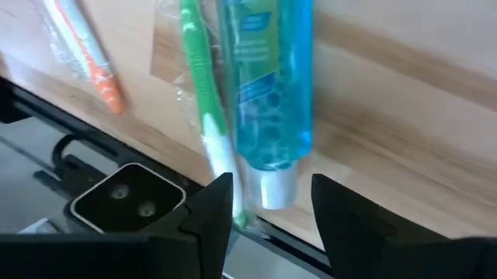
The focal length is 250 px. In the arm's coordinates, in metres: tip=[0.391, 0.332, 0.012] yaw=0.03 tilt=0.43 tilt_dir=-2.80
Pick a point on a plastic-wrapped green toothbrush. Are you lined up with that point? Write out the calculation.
Plastic-wrapped green toothbrush: pixel (196, 45)
Going straight down, the gripper lands at: (272, 182)
Error right in the image: about -0.040 m
Error up in the image: about 0.053 m
Image right, in the arm's axes = (cos(yaw), sin(yaw)) = (cos(0.03), sin(0.03)) = (1.000, 0.030)
Image up, in the arm's axes = (-sin(yaw), cos(yaw)) = (-0.030, 1.000)
Move = error right * image right + error up * image up = -0.040 * (1.000, 0.030) + 0.053 * (-0.030, 1.000) = (-0.042, 0.052) m
Goal = tip + move = (0.391, 0.332) + (-0.042, 0.052) = (0.349, 0.384) m
Length of the move = sqrt((-0.042)^2 + 0.052^2) = 0.067 m
Lined up (within 0.02 m)? 0.067 >= 0.02, so no
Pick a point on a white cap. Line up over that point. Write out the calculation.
White cap: pixel (273, 184)
Going straight down, the gripper lands at: (272, 182)
Error right in the image: about 0.002 m
Error up in the image: about 0.003 m
Image right, in the arm's axes = (cos(yaw), sin(yaw)) = (cos(0.03), sin(0.03)) = (1.000, 0.030)
Image up, in the arm's axes = (-sin(yaw), cos(yaw)) = (-0.030, 1.000)
Move = error right * image right + error up * image up = 0.002 * (1.000, 0.030) + 0.003 * (-0.030, 1.000) = (0.002, 0.003) m
Goal = tip + move = (0.391, 0.332) + (0.002, 0.003) = (0.393, 0.335) m
Length of the move = sqrt(0.002^2 + 0.003^2) = 0.004 m
Already lined up (within 0.02 m)? 0.004 < 0.02, so yes
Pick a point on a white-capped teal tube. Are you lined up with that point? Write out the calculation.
White-capped teal tube: pixel (266, 25)
Going straight down, the gripper lands at: (272, 182)
Error right in the image: about -0.004 m
Error up in the image: about 0.062 m
Image right, in the arm's axes = (cos(yaw), sin(yaw)) = (cos(0.03), sin(0.03)) = (1.000, 0.030)
Image up, in the arm's axes = (-sin(yaw), cos(yaw)) = (-0.030, 1.000)
Move = error right * image right + error up * image up = -0.004 * (1.000, 0.030) + 0.062 * (-0.030, 1.000) = (-0.006, 0.062) m
Goal = tip + move = (0.391, 0.332) + (-0.006, 0.062) = (0.385, 0.394) m
Length of the move = sqrt((-0.006)^2 + 0.062^2) = 0.062 m
Lined up (within 0.02 m)? 0.062 >= 0.02, so no
